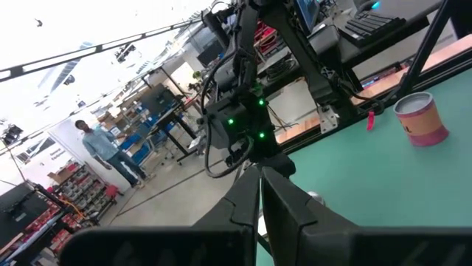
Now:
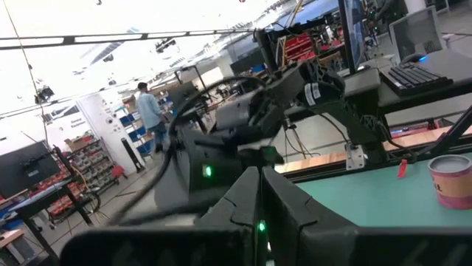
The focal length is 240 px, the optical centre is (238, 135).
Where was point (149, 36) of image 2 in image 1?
[104, 47]
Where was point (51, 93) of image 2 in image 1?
[20, 130]
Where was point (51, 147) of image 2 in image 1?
[33, 186]
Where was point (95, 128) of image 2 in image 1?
[77, 155]
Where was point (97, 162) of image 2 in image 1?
[88, 187]
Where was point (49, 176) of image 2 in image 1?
[39, 215]
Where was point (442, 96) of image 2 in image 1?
[399, 37]
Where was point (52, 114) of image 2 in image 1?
[28, 152]
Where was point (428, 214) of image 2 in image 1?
[403, 158]
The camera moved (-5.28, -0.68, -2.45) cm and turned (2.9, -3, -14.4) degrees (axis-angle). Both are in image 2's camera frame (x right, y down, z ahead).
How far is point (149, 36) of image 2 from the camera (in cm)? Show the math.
Same point in image 1: (104, 47)
Lens distortion: small
Corrected for the turn = (104, 47) rotated by (-2.9, 3, 14.4) degrees = (146, 35)
Shift in x = 146 − 149 = -3 px, too small to triangulate
Estimated depth ≈ 406.7 cm
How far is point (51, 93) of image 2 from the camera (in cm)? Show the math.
Same point in image 1: (20, 130)
Lens distortion: small
Corrected for the turn = (20, 130) rotated by (-2.9, 3, 14.4) degrees = (49, 92)
Shift in x = 49 − 51 = -2 px, too small to triangulate
Estimated depth ≈ 449.4 cm
